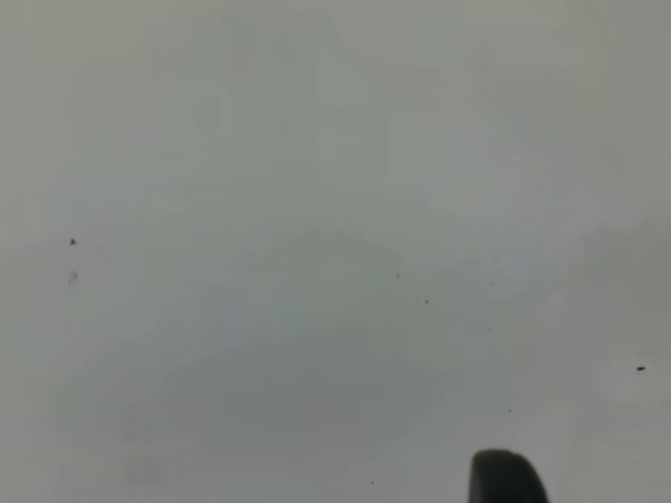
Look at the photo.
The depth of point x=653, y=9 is 57.5 centimeters.
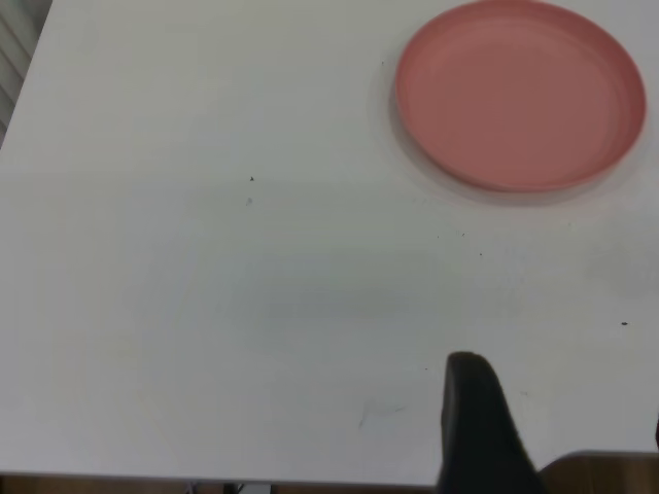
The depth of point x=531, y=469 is 8.6 centimeters.
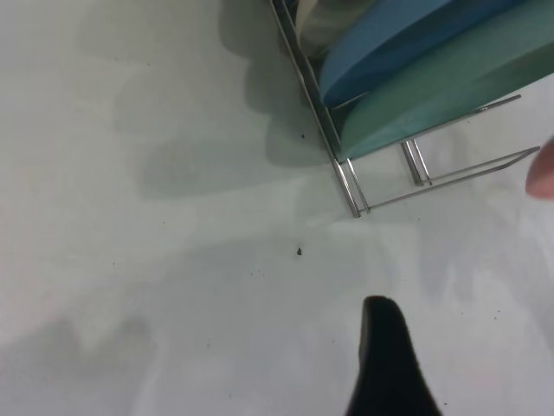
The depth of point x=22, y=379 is 22.5 centimeters.
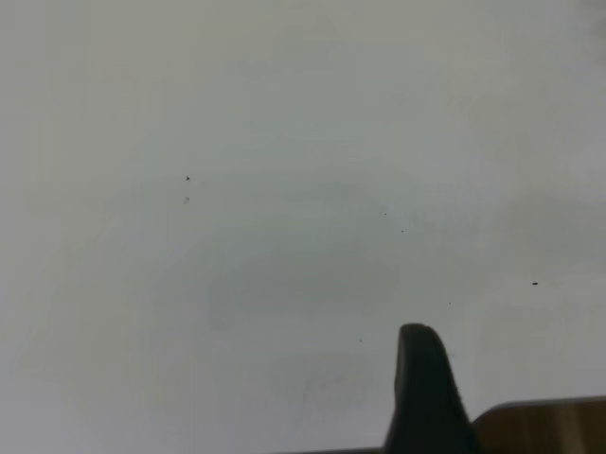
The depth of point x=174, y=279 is 46.9 centimeters.
